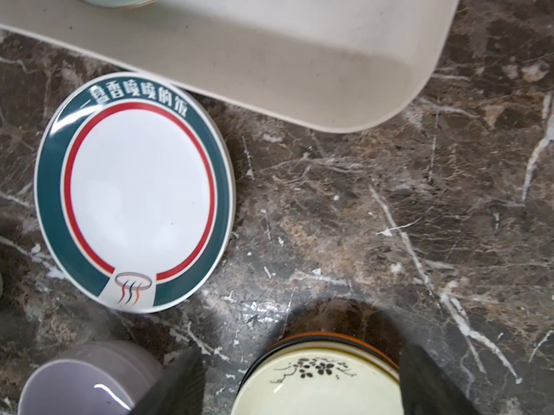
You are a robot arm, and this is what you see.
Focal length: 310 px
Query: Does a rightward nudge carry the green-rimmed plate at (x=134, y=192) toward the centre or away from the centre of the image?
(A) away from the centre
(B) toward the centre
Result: B
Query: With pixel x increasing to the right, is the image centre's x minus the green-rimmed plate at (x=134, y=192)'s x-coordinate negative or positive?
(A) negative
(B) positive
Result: B
